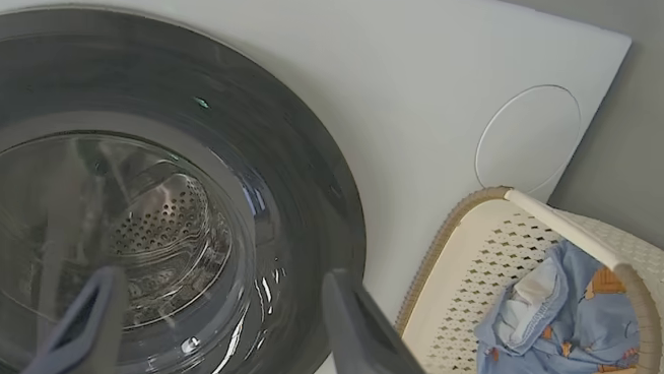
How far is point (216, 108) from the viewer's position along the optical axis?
341 millimetres

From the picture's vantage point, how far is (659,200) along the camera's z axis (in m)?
0.47

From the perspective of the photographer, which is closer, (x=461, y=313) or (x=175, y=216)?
(x=175, y=216)

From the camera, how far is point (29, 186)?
38.8 centimetres

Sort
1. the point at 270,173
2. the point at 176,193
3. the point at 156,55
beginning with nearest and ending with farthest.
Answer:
the point at 156,55 < the point at 270,173 < the point at 176,193

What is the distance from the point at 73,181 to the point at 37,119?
10.0cm

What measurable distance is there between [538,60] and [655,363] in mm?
245

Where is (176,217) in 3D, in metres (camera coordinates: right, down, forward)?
(-0.149, 0.030, 0.464)

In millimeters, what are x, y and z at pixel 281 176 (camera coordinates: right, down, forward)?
(-38, -8, 383)

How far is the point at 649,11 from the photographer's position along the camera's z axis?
49.9 cm

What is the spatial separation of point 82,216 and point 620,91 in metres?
0.50

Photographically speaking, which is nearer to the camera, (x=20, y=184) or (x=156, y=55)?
(x=156, y=55)

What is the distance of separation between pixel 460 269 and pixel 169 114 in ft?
1.07

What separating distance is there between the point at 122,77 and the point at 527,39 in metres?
0.32

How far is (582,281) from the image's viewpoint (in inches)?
18.46

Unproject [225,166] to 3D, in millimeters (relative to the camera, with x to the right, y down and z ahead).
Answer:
(-81, -16, 378)

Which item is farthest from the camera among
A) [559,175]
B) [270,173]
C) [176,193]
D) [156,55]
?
[559,175]

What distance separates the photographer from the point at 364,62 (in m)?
0.41

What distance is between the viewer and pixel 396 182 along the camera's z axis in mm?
473

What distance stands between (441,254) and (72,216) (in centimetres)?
35.3

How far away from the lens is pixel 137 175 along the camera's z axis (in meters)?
0.43

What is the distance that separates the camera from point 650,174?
0.48 meters
